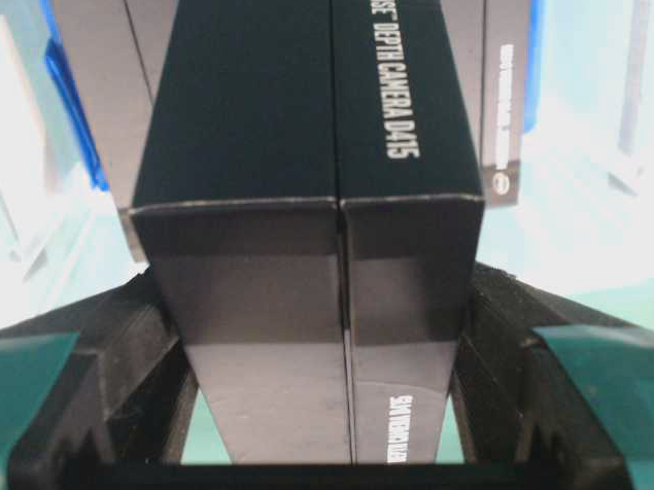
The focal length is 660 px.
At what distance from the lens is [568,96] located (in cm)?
38.6

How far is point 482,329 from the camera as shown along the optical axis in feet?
0.401

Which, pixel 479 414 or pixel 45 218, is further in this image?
pixel 45 218

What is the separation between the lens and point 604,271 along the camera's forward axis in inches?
13.50

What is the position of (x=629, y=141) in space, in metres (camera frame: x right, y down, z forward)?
(0.152, -0.052, 0.330)

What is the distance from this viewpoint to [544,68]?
398mm

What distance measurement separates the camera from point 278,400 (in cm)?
13.5

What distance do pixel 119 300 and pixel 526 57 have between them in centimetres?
24.4

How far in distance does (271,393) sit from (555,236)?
0.878ft

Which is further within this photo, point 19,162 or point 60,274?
point 60,274

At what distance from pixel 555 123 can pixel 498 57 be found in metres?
0.116

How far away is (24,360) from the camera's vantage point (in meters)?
0.091

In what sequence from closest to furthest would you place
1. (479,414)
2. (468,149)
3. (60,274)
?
(468,149)
(479,414)
(60,274)

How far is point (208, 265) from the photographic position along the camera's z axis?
0.339 ft

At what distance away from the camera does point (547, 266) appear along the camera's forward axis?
351mm

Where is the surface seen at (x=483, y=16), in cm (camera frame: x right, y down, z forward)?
(7.0, -10.2, 29.2)

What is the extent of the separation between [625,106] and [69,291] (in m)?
0.303
